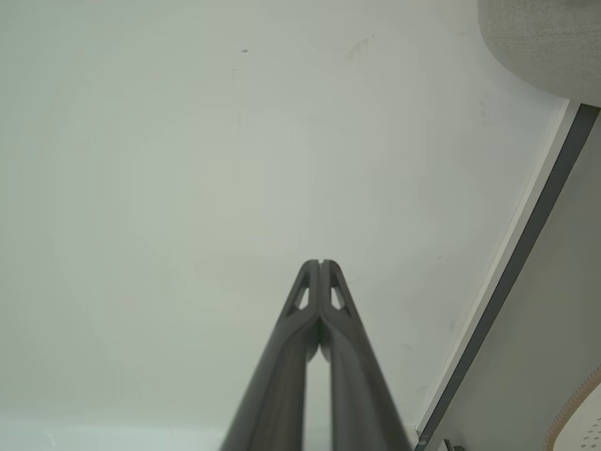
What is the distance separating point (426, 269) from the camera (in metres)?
0.64

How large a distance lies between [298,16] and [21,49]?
1.308 feet

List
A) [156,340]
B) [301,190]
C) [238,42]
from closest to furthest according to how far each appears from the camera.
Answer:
[238,42], [301,190], [156,340]

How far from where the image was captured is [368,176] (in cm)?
54.6

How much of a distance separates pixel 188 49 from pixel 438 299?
26.21 inches

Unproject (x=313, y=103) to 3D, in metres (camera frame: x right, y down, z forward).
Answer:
(0.020, -0.190, 0.495)

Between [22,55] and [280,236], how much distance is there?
0.47m

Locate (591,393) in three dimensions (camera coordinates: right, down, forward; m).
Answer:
(0.352, 0.202, 0.319)

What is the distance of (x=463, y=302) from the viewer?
0.68m

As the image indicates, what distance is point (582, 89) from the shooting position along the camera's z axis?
0.25m

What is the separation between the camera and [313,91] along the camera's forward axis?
1.599ft

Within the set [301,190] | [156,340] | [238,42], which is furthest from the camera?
[156,340]

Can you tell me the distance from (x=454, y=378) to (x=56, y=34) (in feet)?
3.56

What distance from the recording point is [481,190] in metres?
0.55

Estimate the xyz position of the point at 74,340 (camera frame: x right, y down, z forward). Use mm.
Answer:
(-533, 271, 733)

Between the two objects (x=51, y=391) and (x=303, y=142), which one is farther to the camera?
(x=51, y=391)

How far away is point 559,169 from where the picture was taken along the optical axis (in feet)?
1.71

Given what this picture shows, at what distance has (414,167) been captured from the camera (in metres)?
0.54

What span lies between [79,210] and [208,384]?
20.95 inches

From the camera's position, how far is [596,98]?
0.818 ft

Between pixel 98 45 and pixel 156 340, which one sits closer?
pixel 98 45

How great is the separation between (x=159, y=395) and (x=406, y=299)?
0.72m

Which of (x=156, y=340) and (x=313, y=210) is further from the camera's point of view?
(x=156, y=340)
